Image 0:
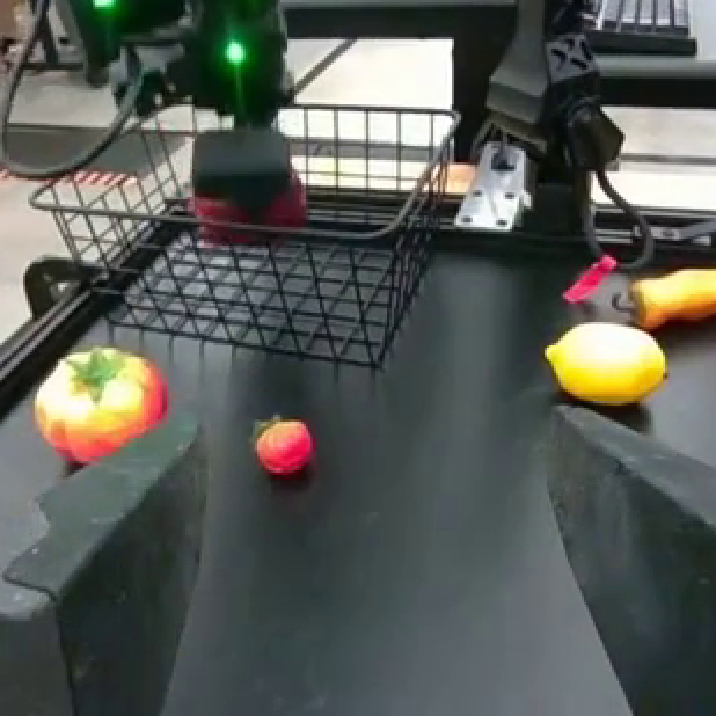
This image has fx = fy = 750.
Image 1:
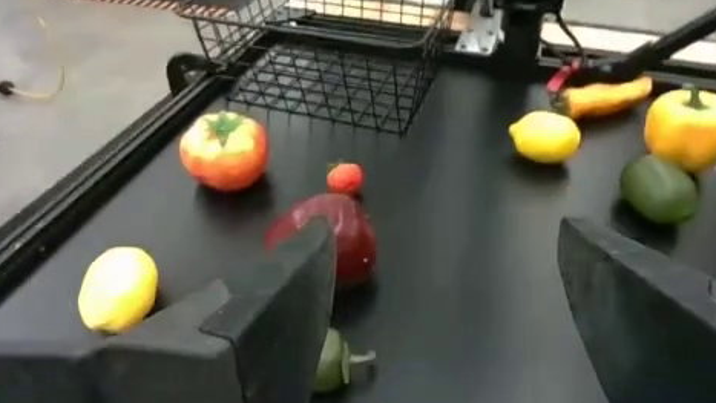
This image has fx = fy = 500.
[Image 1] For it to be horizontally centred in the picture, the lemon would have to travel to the left.
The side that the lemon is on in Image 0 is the right.
